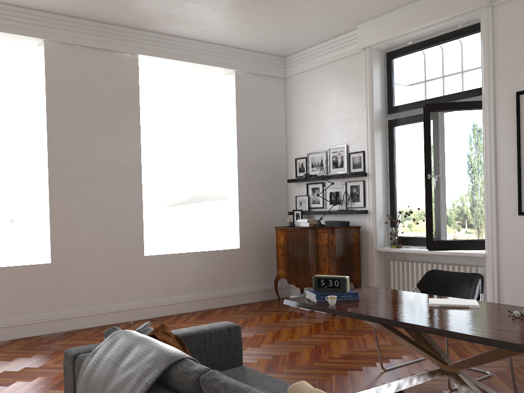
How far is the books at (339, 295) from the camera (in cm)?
410.0
